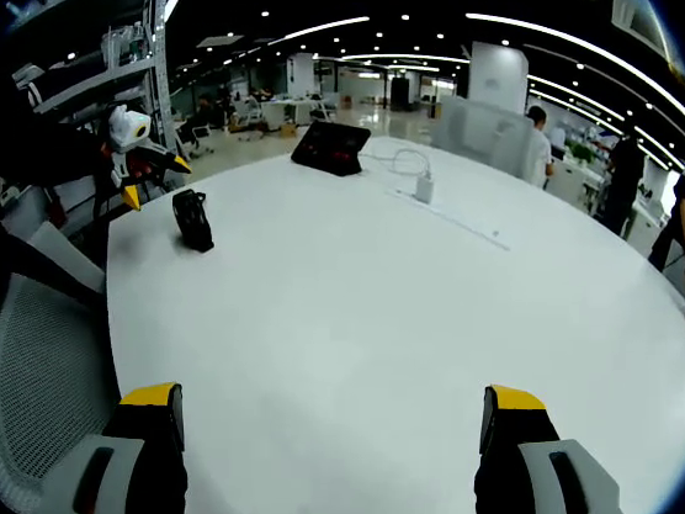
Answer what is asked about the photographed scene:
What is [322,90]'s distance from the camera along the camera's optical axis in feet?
16.377

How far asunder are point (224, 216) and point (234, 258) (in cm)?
14.5

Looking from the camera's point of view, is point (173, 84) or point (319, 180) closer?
point (319, 180)

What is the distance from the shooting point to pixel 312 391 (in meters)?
0.213

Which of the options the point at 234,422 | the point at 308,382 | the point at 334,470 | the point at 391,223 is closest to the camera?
the point at 334,470

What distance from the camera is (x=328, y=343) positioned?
0.256 m

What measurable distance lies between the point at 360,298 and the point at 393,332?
0.059 m

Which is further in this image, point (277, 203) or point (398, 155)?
point (398, 155)

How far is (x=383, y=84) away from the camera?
4.962m

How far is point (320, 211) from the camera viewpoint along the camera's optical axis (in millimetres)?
473

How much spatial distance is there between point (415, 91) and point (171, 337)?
6306mm

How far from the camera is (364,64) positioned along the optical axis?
15.905 feet

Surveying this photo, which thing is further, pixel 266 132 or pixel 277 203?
pixel 266 132

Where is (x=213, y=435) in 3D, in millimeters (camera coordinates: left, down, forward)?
(110, 156, 168)

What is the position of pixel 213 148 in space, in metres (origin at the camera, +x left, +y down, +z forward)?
(2.026, -1.735, 3.531)

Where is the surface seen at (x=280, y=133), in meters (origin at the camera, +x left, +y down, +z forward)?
(1.025, -2.070, 3.944)

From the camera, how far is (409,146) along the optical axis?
930 millimetres

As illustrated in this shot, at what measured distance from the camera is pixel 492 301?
11.91 inches

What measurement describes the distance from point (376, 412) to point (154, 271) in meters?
0.377

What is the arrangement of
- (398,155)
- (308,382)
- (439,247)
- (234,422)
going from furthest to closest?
(398,155), (439,247), (308,382), (234,422)

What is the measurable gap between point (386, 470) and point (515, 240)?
1.454 ft

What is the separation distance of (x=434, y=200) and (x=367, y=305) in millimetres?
337

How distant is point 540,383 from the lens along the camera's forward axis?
201mm
